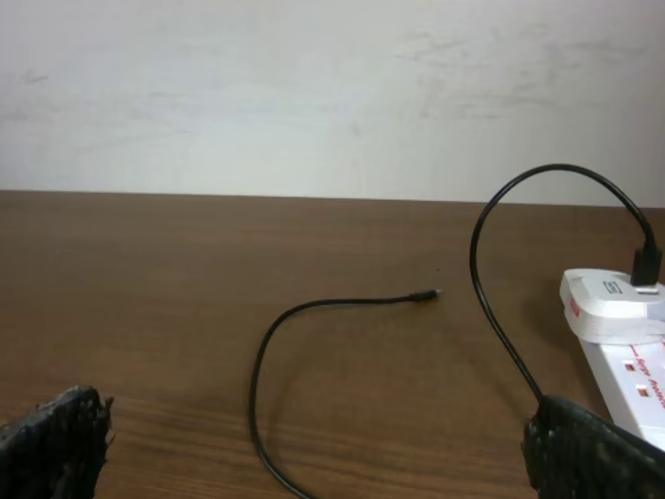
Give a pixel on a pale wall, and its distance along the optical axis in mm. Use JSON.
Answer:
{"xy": [326, 83], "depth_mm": 558}

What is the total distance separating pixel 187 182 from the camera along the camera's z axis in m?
0.657

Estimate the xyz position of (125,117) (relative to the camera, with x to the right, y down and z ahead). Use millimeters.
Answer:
(-292, -187, 624)

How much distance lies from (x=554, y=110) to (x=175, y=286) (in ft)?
1.549

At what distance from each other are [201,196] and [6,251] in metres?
0.253

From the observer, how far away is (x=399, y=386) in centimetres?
32.8

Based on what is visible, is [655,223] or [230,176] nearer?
[655,223]

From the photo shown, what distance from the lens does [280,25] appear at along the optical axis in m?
0.534

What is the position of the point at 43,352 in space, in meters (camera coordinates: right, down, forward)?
(-0.244, 0.087, 0.372)

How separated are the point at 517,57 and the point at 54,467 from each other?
1.855 ft

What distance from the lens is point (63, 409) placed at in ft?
0.261

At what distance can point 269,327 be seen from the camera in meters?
0.391

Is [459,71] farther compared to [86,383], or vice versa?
[459,71]

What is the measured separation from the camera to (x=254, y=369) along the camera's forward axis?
0.345 meters

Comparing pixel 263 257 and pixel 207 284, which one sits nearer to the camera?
pixel 207 284

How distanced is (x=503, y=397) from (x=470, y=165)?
0.341m

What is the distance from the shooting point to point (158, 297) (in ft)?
1.436

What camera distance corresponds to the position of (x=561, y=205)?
581 mm
